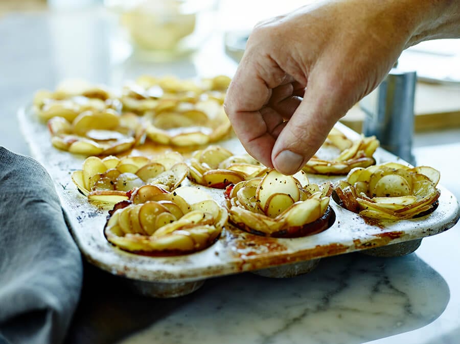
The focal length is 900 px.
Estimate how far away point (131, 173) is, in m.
0.695
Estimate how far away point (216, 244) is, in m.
0.586
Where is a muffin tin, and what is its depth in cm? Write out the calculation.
Location: (230, 240)
Opposite edges: (67, 218), (454, 224)
Apparent size = sqrt((454 - 67)^2 + (224 - 218)^2) = 387 px
Actual size: about 25.5 cm
Depth = focal length * actual size / apparent size = 900 * 25.5 / 387 = 59.3 cm
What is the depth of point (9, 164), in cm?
63.5
